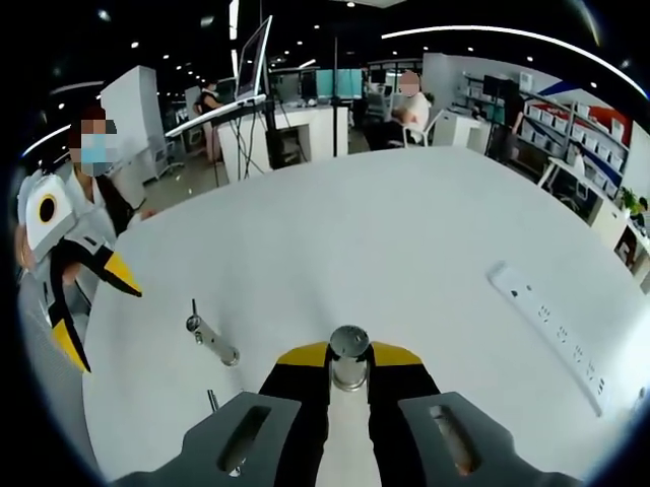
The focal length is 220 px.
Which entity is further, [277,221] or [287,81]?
[287,81]

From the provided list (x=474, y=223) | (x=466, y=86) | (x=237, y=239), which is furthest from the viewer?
(x=466, y=86)

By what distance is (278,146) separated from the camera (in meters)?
0.694

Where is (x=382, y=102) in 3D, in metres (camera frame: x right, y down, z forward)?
(0.872, -2.854, 3.476)

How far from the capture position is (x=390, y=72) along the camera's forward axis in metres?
3.731

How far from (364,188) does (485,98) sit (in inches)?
210.87

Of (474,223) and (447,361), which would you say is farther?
(474,223)

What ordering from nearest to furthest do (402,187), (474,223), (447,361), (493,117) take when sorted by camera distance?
(447,361), (474,223), (402,187), (493,117)

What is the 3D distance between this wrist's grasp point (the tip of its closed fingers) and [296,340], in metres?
0.062

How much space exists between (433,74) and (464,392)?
578.0cm

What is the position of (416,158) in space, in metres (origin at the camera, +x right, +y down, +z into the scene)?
(0.212, -0.241, 0.518)

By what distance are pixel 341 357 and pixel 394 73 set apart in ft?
18.788

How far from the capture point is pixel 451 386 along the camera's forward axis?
0.429ft

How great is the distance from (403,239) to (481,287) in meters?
0.116

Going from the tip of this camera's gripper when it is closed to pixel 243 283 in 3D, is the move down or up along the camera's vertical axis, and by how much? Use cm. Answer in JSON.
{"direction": "up", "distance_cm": 2.4}

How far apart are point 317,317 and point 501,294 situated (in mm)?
207

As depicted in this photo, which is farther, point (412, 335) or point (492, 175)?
point (492, 175)

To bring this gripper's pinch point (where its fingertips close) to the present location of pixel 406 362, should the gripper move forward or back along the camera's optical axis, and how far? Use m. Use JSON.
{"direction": "back", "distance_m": 0.037}

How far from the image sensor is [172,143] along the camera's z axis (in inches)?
117.40

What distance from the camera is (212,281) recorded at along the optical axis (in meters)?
0.218

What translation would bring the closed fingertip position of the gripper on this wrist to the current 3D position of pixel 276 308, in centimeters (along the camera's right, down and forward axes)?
(-6.2, -0.4, 6.9)

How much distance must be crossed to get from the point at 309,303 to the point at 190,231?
245 millimetres

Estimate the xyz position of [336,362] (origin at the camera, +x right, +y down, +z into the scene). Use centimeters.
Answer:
(-0.1, 5.9, 10.1)

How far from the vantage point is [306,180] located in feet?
1.330

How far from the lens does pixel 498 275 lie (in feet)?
0.698

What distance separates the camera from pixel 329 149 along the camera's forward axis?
1.895m

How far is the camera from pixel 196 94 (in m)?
2.806
